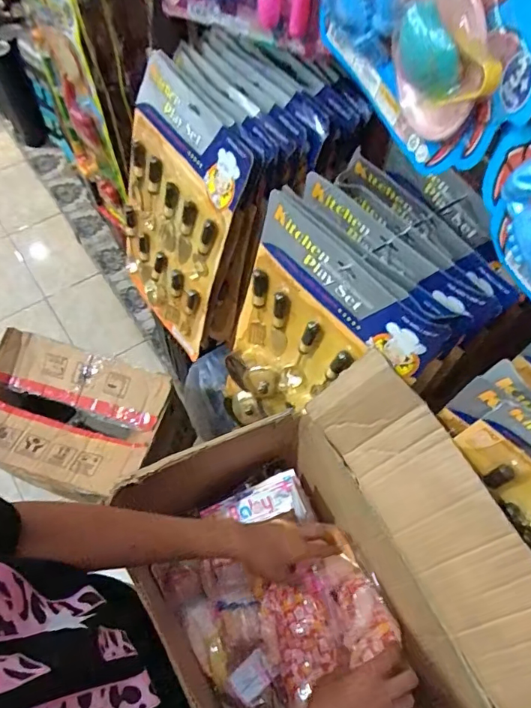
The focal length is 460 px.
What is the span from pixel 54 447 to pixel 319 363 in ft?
2.252

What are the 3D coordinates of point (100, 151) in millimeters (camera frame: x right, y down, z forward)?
(-425, -509, 1233)

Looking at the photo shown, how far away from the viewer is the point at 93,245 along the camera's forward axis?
2.054 metres

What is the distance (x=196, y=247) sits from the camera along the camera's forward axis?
0.766 meters

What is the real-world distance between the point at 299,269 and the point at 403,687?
0.527 m

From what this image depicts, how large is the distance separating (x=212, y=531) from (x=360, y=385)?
0.258m

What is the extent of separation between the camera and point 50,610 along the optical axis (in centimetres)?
35.6

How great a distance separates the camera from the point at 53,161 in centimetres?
225.7

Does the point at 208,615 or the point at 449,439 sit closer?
the point at 449,439

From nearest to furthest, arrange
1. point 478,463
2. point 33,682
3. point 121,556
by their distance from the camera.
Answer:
point 33,682
point 121,556
point 478,463

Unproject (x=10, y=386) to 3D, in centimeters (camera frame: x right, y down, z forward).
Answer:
(-62.2, 8.3, 110.5)

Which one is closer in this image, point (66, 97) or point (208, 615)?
point (208, 615)

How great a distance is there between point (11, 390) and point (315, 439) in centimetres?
80.2

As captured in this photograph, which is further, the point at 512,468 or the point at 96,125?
the point at 96,125

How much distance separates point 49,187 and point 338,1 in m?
2.263

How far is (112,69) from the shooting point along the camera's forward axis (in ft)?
3.424

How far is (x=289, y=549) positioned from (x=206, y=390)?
0.746 m

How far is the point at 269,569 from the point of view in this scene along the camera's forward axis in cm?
56.6

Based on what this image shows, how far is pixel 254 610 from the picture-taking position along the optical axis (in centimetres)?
70.6

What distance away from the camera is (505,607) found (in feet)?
1.628

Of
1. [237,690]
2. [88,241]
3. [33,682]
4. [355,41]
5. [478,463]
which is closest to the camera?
[33,682]

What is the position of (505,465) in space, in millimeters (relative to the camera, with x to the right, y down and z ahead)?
(264, 125, 508)

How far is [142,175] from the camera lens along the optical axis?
0.838 m
